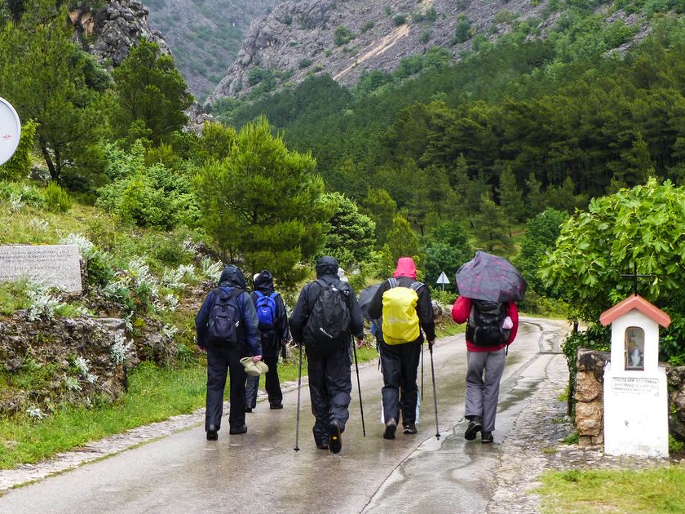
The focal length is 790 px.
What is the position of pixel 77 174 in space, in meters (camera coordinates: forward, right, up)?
(24.22, -8.31, 2.59)

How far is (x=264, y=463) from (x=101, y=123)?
60.6 feet

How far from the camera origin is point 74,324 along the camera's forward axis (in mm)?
10212

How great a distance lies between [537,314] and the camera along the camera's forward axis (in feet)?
187

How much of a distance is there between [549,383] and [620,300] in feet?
23.1

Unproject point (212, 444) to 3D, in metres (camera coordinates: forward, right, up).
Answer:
(8.37, -1.40, -2.01)

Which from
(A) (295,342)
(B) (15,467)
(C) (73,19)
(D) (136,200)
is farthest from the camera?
(C) (73,19)

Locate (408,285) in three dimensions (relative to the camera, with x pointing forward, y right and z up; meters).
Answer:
(8.78, 0.73, -0.32)

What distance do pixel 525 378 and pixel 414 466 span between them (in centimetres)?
909

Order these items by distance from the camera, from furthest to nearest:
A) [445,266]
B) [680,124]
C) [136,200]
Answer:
1. [680,124]
2. [445,266]
3. [136,200]

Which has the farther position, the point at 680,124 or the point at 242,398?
the point at 680,124

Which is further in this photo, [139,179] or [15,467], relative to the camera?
[139,179]

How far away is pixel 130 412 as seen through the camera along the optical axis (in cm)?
976

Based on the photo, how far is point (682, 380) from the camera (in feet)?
23.8

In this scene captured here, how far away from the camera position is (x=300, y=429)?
9.35 metres

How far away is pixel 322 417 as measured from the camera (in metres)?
8.15

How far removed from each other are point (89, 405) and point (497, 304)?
500cm

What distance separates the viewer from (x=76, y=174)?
2422 centimetres

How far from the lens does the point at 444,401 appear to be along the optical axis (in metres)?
11.9

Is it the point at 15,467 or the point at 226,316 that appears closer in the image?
the point at 15,467

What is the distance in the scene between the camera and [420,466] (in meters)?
7.34

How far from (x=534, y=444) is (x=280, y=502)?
336 centimetres

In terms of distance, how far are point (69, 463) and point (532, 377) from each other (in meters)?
10.8
